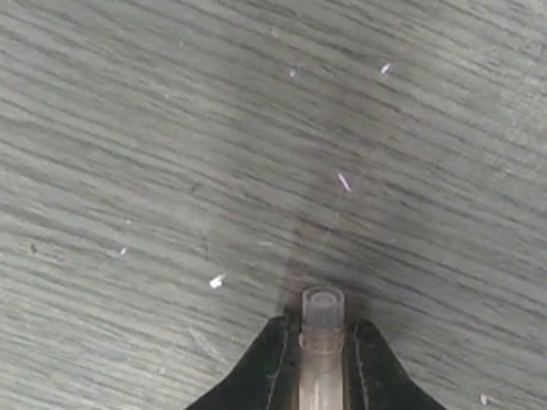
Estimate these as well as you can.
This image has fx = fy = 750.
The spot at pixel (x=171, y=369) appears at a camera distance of 158 millimetres.
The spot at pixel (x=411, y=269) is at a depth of 141 millimetres.
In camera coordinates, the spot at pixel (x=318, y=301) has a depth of 143 millimetres.
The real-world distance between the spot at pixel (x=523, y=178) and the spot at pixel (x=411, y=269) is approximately 27 millimetres.
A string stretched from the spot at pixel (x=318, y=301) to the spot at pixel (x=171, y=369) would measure 37 millimetres.
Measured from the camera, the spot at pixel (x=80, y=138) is 138 millimetres away.
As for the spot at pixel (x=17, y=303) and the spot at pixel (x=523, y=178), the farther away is the spot at pixel (x=17, y=303).
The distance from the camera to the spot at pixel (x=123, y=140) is 137 millimetres.
